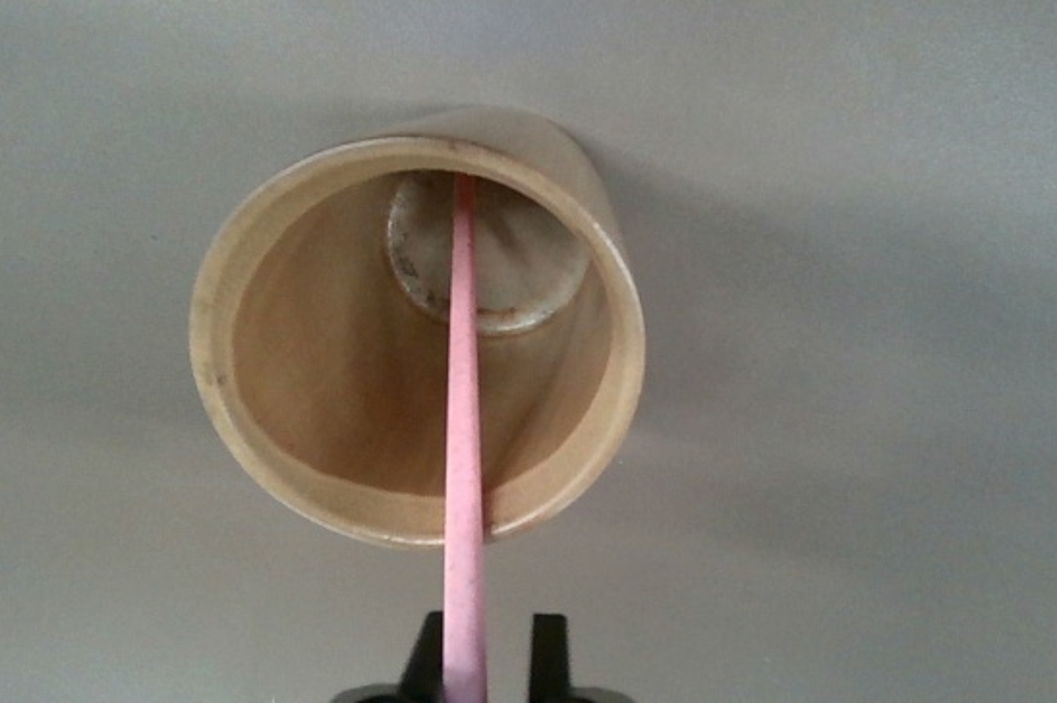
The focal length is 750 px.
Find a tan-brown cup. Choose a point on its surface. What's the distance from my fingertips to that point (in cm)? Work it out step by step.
Where the fingertips would meet: pixel (500, 659), depth ≈ 16.4 cm
Tan-brown cup: pixel (319, 296), depth ≈ 18.3 cm
Forward = object depth − fingertip depth = 18.3 − 16.4 = 1.9 cm
Right of the fingertips ≈ -4.6 cm
Down from the fingertips ≈ -8.2 cm
Straight-line distance = √(forward² + right² + down²) = √(1.9² + (-4.6)² + (-8.2)²) = 9.6 cm
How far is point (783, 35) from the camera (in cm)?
22.7
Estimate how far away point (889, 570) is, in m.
0.300
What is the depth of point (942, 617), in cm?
30.8
